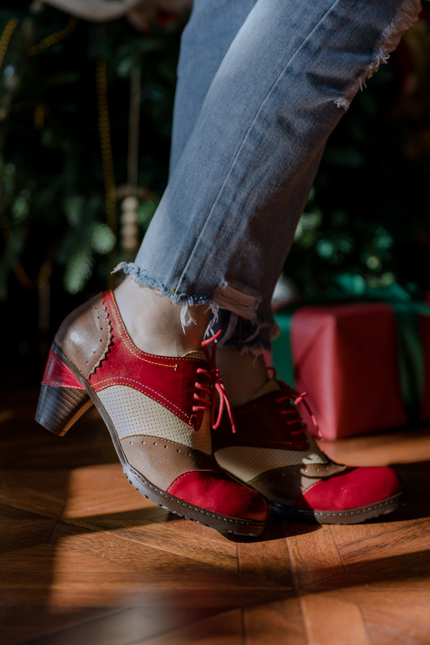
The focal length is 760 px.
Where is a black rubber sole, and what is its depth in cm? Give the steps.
Position in the image: (138, 478)
Endpoints: (42, 393), (256, 536)
Apparent span = sqrt((256 - 42)^2 + (536 - 393)^2) = 257 px
Physical span ≈ 21.1 cm
Distance from the camera = focal length * physical span / apparent span = 760 * 21.1 / 257 = 62.4 cm
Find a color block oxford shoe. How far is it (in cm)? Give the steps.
Position in the image: (148, 415)
Endpoints: (62, 324), (258, 533)
Apparent span = sqrt((258 - 62)^2 + (533 - 324)^2) = 287 px
Physical span ≈ 24.3 cm
Distance from the camera = focal length * physical span / apparent span = 760 * 24.3 / 287 = 64.3 cm
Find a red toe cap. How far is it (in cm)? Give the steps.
Position in the image: (351, 489)
Endpoints: (296, 503), (398, 479)
Apparent span = sqrt((398 - 296)^2 + (503 - 479)^2) = 105 px
Physical span ≈ 9.2 cm
Distance from the camera = focal length * physical span / apparent span = 760 * 9.2 / 105 = 66.6 cm
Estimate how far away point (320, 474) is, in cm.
67.9
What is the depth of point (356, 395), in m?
0.948
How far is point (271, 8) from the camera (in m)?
0.613
